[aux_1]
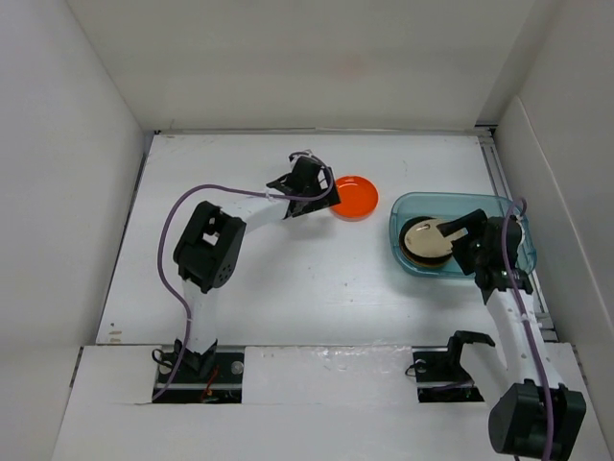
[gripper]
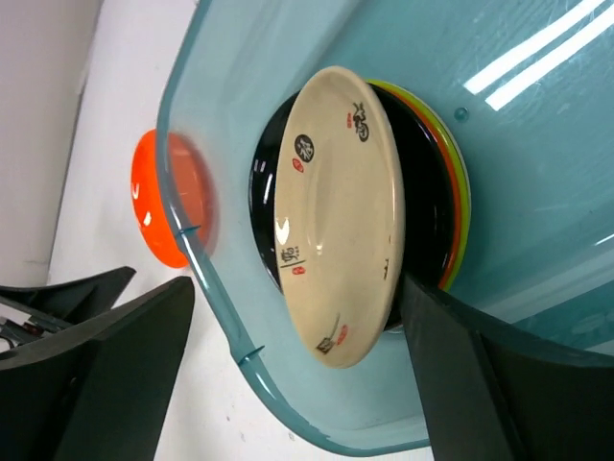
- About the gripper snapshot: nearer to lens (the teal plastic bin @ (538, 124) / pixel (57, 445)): pixel (57, 445)
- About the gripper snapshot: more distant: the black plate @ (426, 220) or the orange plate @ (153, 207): the orange plate
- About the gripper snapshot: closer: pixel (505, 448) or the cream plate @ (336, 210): pixel (505, 448)
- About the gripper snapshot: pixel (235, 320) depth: 251 mm
